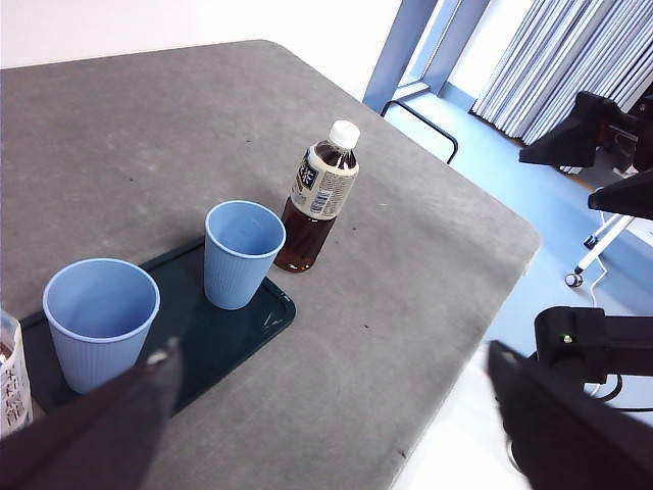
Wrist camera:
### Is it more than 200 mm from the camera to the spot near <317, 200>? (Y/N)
Y.

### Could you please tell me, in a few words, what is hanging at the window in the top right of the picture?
Light-coloured vertical blinds or curtain

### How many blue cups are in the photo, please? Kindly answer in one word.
Two

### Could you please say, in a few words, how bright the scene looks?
Bright and well lit

